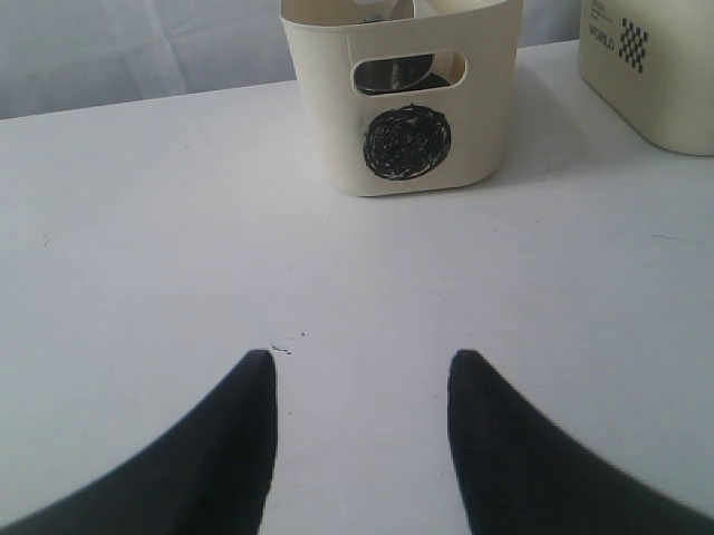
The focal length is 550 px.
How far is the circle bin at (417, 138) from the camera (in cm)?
38.1
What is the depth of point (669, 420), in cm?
25.6
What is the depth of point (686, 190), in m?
0.41
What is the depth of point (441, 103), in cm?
36.7
